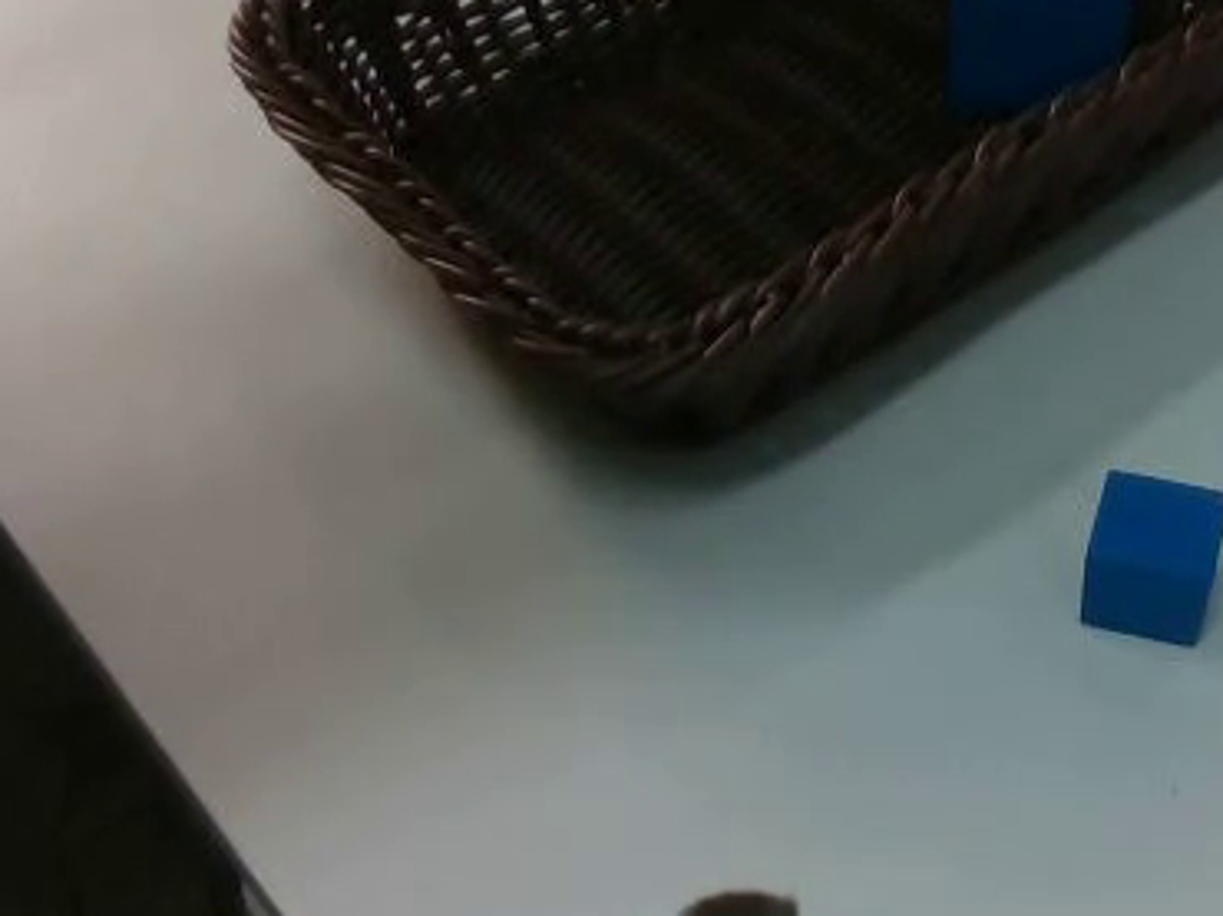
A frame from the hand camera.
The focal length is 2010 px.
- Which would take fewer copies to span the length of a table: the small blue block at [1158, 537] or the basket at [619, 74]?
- the basket
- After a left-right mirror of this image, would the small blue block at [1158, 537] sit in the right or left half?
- left
